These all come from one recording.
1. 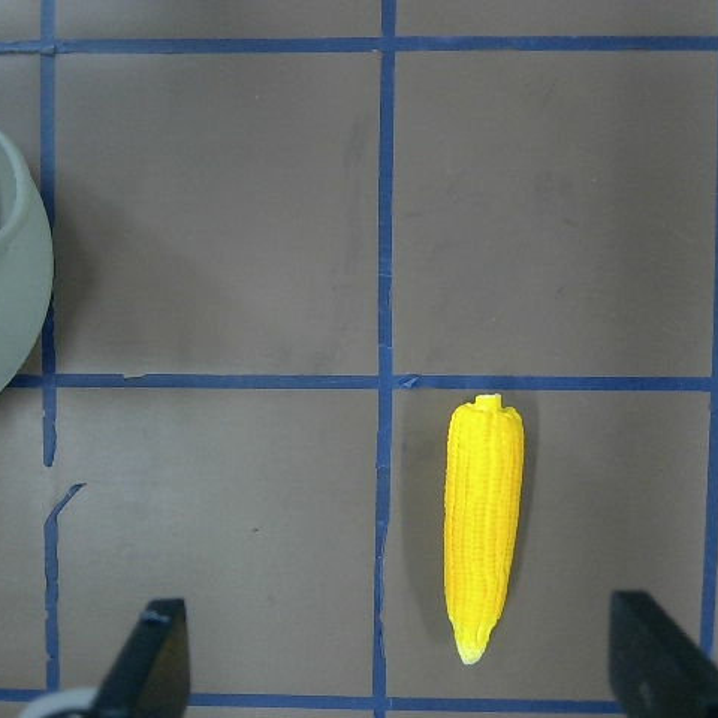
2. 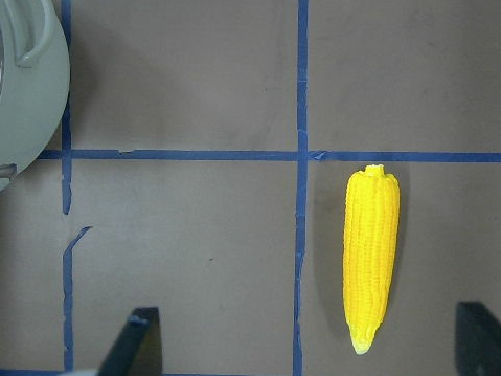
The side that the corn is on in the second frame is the right.
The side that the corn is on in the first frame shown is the right.
